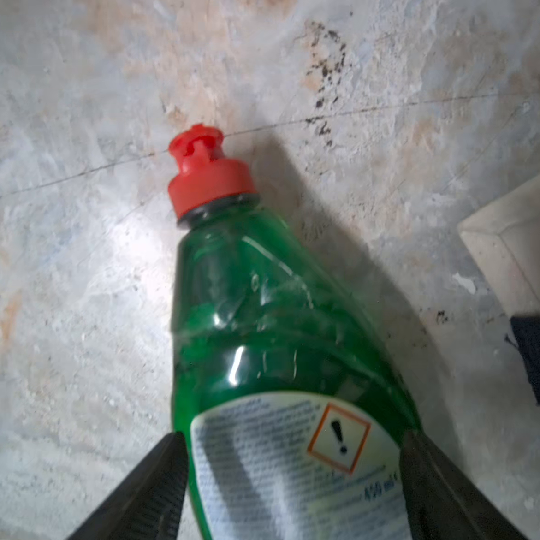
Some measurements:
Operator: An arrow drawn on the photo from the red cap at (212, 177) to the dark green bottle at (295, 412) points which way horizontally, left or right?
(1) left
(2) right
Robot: (2)
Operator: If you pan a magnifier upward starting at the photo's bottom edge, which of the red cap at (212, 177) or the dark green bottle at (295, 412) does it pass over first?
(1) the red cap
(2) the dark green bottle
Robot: (2)
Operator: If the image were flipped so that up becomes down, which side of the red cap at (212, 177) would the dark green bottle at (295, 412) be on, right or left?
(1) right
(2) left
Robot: (1)
